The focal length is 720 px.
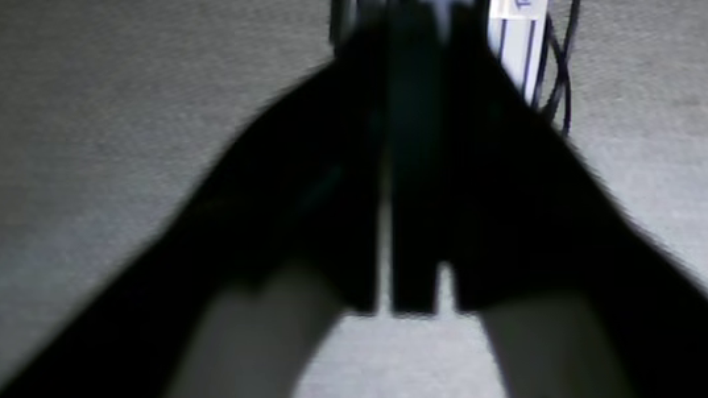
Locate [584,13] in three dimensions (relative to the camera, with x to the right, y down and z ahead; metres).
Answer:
(0.267, -0.214, 0.791)

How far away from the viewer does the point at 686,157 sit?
0.886 m

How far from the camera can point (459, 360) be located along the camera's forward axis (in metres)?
1.042

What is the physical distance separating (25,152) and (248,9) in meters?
0.306

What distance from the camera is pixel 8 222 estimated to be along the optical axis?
2.905 ft

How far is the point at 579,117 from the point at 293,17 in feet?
1.204

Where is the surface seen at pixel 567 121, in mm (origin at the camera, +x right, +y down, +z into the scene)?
(259, -93, 841)

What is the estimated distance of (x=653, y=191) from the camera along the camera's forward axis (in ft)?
2.988

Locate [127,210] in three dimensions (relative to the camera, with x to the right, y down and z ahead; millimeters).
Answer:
(-264, 10, 879)

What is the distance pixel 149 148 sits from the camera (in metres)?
0.838

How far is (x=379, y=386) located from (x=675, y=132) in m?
0.545

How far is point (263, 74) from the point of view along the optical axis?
31.31 inches

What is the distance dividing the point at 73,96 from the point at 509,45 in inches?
18.82

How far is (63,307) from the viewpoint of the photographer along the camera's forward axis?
3.111ft

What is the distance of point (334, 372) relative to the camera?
1.053 metres

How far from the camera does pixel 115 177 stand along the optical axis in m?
0.857
